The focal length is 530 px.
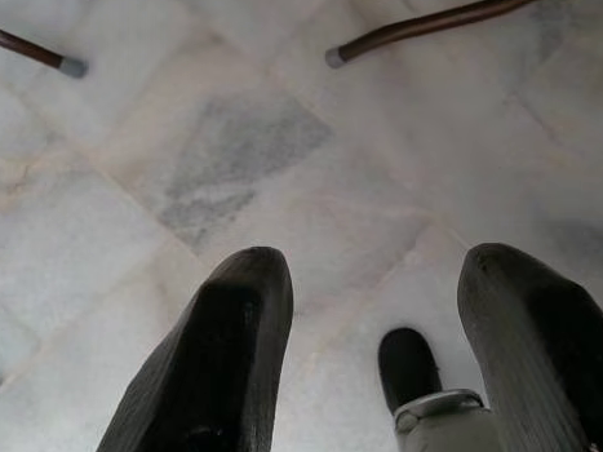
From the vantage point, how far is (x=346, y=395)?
676mm

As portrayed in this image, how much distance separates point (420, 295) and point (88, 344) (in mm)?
458

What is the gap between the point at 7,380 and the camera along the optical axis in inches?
29.69

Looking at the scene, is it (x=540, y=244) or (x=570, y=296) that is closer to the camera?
(x=570, y=296)

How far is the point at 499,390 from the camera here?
8.1cm

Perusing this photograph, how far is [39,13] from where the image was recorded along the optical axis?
0.856 m

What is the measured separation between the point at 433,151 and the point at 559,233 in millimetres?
198

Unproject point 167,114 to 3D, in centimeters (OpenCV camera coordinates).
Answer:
(-19.3, -16.1, 77.5)

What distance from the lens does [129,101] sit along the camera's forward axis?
2.592 feet

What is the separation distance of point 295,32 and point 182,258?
363 millimetres

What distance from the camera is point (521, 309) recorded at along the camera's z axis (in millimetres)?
74

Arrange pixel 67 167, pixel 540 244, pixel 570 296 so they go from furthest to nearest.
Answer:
pixel 67 167 > pixel 540 244 > pixel 570 296

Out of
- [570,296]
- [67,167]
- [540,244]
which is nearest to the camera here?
[570,296]

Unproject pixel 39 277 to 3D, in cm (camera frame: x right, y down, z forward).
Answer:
(-37.0, 7.3, 76.8)

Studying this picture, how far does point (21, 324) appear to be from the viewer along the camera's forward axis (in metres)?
0.762

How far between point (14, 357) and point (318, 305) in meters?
0.432

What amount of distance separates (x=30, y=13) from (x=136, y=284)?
47.7cm

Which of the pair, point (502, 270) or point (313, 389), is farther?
point (313, 389)

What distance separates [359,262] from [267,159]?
0.192m

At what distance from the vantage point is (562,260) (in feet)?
2.176

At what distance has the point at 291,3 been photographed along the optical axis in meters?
0.785

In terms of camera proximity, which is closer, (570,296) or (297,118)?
(570,296)

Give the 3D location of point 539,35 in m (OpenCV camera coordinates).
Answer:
(0.339, -0.272, 0.729)
